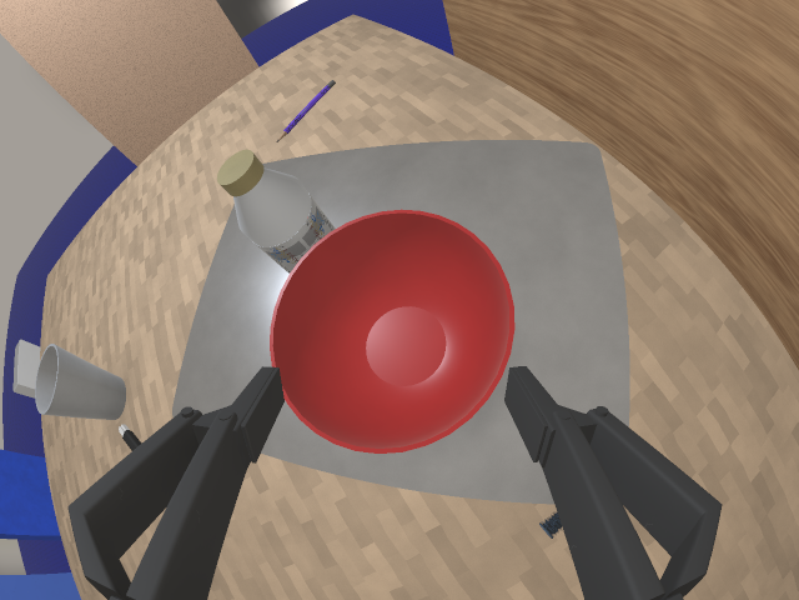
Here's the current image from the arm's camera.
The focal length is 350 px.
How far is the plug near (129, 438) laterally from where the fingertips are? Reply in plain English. The side-to-side move that centers the gripper on the plug near (129, 438) is 30.9 cm left.
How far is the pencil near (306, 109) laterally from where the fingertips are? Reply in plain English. The side-to-side move that centers the gripper on the pencil near (306, 109) is 12.3 cm left.
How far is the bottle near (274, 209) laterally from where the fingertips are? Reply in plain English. The side-to-side move that centers the gripper on the bottle near (274, 209) is 8.0 cm left.
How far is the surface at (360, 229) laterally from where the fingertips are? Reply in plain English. The side-to-side move that centers the gripper on the surface at (360, 229) is 2.5 cm left.
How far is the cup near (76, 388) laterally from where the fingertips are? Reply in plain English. The side-to-side move that centers the gripper on the cup near (76, 388) is 35.3 cm left.
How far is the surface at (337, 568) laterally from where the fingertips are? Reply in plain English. The side-to-side move that centers the gripper on the surface at (337, 568) is 4.7 cm left.
